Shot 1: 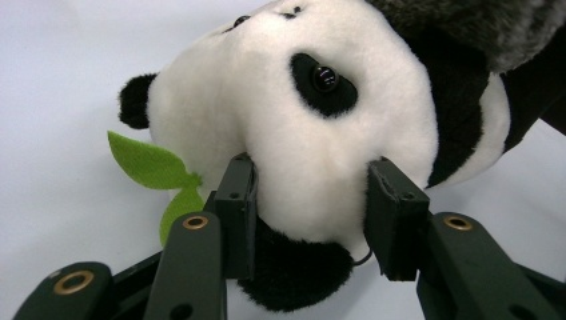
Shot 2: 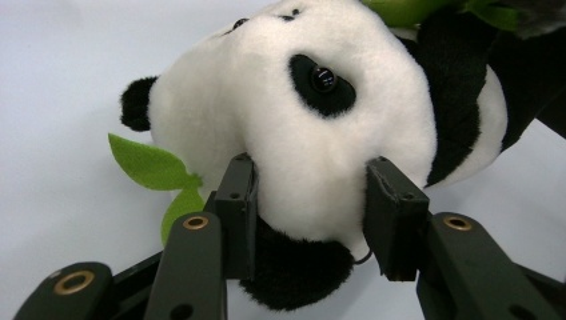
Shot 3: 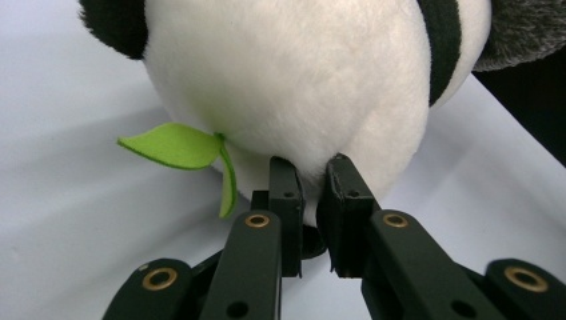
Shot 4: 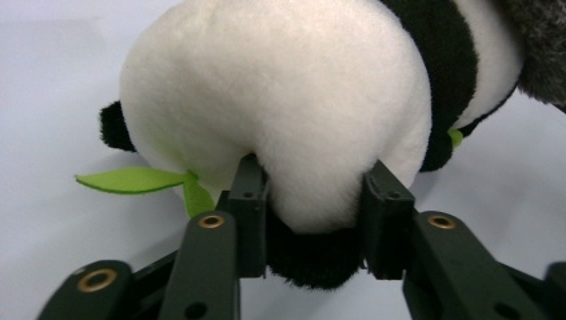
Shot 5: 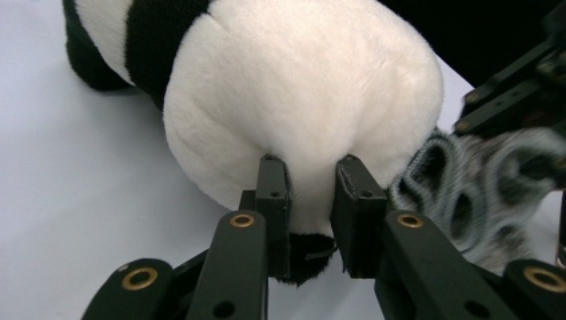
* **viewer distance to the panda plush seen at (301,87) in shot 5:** 87 mm
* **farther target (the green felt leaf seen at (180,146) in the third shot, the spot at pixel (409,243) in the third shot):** The green felt leaf seen at (180,146) in the third shot
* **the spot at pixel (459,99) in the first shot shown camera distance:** 121 mm
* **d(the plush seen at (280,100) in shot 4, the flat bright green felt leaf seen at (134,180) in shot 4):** 61 mm
